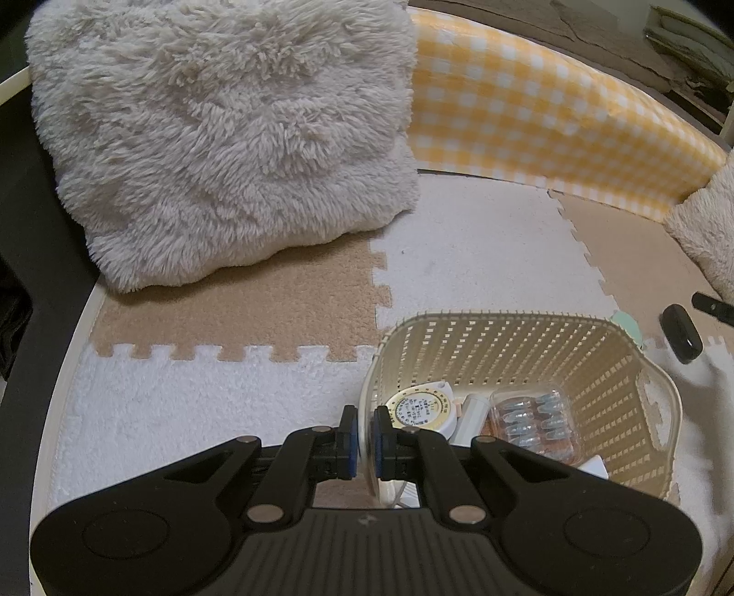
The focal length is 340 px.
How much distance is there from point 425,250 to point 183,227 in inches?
9.43

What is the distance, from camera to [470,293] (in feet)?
1.063

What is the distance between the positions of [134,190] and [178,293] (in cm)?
12.2

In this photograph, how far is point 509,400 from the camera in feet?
0.786

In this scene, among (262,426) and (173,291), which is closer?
(262,426)

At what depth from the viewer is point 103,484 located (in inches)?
7.74

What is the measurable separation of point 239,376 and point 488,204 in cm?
36.8

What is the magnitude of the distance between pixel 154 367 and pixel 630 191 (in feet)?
2.434

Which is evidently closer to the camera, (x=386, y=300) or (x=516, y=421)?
(x=516, y=421)

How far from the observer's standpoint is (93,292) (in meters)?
0.296

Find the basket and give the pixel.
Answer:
[661,367]

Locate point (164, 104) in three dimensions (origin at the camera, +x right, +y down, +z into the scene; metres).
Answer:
(-0.141, -0.161, 0.168)

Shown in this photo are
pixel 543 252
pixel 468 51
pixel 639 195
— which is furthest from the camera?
pixel 639 195

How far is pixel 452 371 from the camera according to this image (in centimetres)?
23.3

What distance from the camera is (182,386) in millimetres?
251

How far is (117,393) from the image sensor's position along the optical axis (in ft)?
0.789

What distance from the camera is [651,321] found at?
0.324 metres

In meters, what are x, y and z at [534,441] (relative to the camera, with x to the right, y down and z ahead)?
(0.122, 0.078, 0.217)
